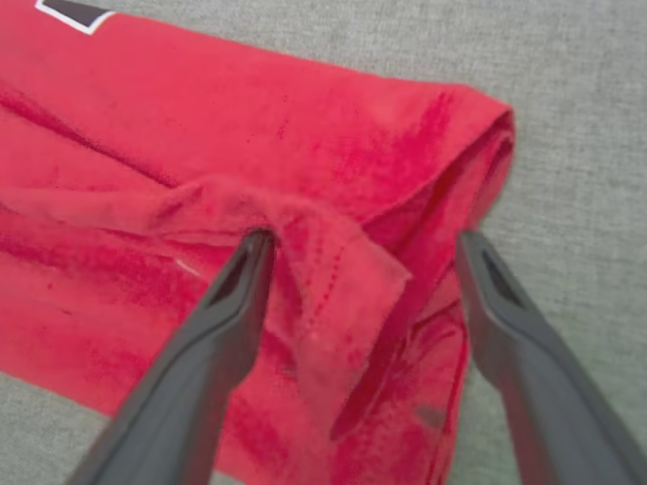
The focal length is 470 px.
[INFO] the garment @ (37, 118) distance to camera: 16 cm
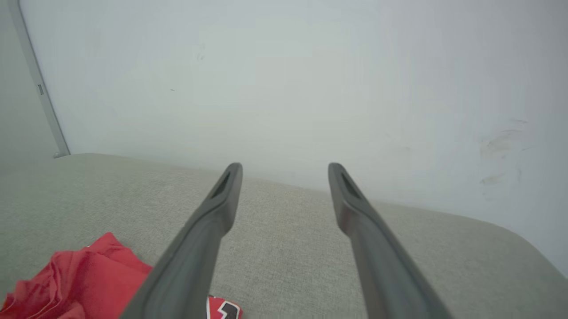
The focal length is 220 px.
[INFO] the point at (148, 190) distance to camera: 42 cm
